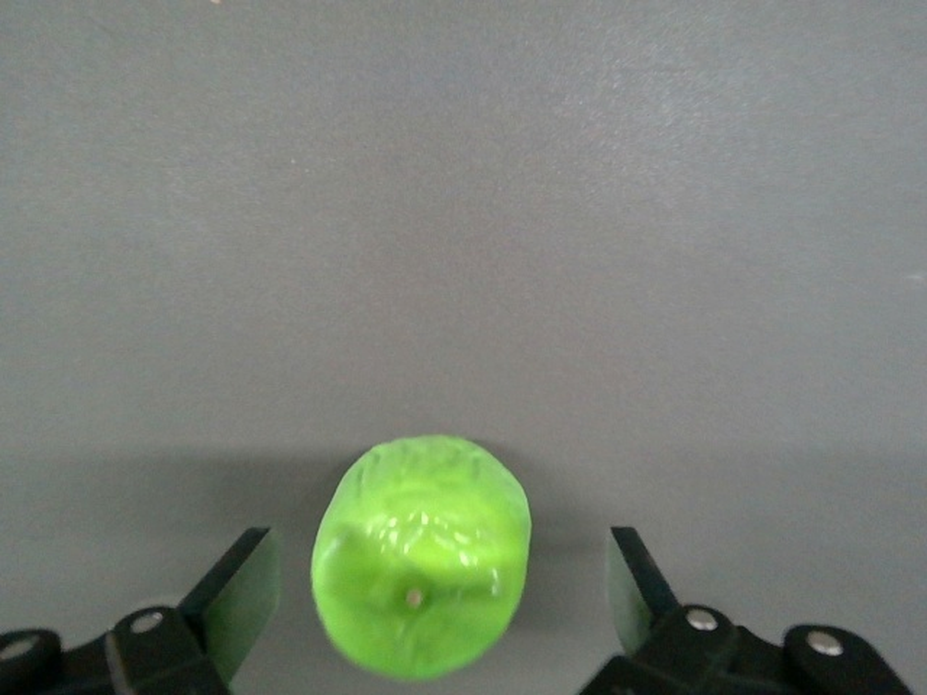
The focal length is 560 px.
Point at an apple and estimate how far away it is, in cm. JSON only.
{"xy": [420, 553], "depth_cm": 15.2}
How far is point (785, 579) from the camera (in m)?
0.231
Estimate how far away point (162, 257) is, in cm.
22.4
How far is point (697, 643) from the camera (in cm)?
9.7
